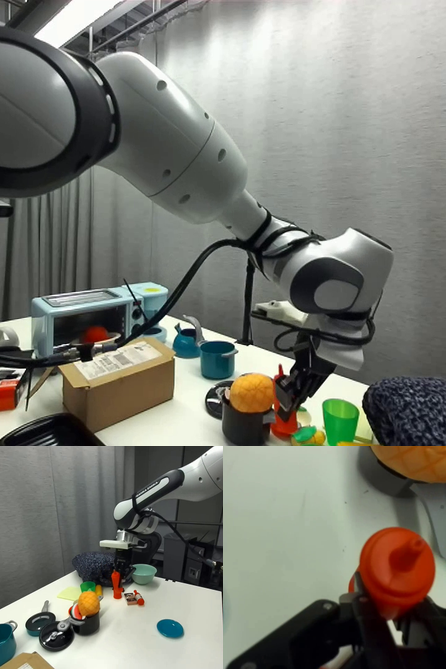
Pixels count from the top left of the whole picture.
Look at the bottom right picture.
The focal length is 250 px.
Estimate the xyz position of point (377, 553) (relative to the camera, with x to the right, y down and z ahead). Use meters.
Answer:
(0.020, -0.002, 0.119)

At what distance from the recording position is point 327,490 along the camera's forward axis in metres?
0.310

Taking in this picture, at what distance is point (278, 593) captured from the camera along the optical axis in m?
0.308

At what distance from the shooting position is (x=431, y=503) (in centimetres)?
23.9

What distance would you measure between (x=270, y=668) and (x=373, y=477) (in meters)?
0.260

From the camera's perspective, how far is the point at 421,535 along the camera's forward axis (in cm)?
30.7

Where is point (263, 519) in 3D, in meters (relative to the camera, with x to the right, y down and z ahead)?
(-0.088, -0.047, 0.310)

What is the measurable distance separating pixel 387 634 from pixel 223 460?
30.9 cm

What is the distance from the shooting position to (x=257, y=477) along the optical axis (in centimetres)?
31.2

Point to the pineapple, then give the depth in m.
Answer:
[434, 455], 0.186 m

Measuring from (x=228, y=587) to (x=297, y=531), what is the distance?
0.109 m

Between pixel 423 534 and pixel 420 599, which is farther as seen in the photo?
pixel 423 534

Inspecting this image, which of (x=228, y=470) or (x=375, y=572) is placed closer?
(x=375, y=572)

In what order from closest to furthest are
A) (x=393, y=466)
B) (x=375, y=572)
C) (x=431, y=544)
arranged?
(x=375, y=572)
(x=393, y=466)
(x=431, y=544)

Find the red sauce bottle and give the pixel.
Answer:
(398, 564)

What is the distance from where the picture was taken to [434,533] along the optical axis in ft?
0.784

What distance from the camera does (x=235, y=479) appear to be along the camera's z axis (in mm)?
312

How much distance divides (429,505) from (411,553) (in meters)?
0.151

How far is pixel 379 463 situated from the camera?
0.895 feet
